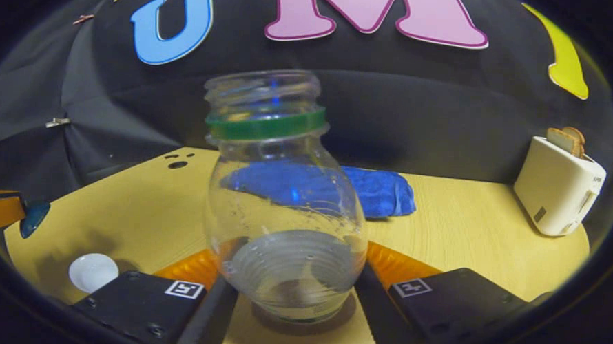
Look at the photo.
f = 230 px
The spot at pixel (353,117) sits 41 centimetres from the camera.
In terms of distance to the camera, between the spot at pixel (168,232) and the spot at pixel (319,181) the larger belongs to the spot at pixel (168,232).
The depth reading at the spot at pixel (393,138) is 41 centimetres.
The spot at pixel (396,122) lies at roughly 39 centimetres from the camera.
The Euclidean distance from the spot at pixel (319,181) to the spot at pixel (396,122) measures 37 centimetres.
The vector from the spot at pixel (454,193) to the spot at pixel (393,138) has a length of 18 centimetres.
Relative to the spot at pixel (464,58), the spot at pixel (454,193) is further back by 12 centimetres.
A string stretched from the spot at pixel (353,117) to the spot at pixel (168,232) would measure 41 centimetres.
